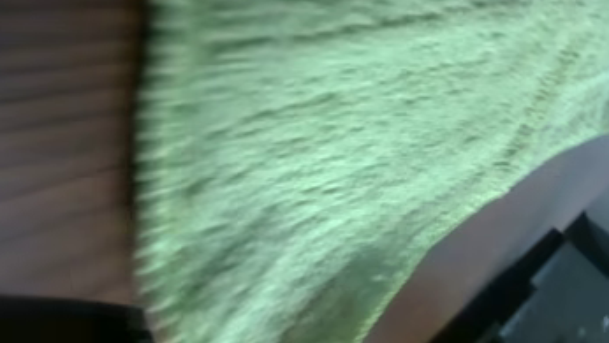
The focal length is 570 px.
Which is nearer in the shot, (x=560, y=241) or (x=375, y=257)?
(x=375, y=257)

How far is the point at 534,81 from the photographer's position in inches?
6.96

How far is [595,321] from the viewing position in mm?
2901

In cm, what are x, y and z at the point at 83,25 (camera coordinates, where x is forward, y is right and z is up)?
(6.0, -2.1, 1.4)

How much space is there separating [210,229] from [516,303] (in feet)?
1.347

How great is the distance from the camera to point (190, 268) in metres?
0.101

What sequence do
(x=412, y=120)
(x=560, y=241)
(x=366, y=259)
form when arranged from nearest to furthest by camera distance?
(x=412, y=120) < (x=366, y=259) < (x=560, y=241)

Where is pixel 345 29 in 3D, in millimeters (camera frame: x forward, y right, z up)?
(90, 7, 22)

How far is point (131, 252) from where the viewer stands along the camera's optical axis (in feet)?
0.293

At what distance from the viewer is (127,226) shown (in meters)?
0.085

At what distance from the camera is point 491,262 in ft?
1.285

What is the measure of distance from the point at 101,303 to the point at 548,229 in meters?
0.508

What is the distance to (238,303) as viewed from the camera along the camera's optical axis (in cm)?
11.8

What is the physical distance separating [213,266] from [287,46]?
0.140ft

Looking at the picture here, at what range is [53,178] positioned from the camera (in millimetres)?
71

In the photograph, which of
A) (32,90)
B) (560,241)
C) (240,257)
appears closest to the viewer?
(32,90)

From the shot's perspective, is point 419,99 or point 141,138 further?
point 419,99

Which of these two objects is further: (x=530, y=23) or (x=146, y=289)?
(x=530, y=23)

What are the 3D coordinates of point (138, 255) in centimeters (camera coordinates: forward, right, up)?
(9.1, -2.4, -1.3)

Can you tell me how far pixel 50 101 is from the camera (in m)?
0.064

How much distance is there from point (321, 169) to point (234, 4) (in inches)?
1.87

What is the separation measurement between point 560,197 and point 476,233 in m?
0.196
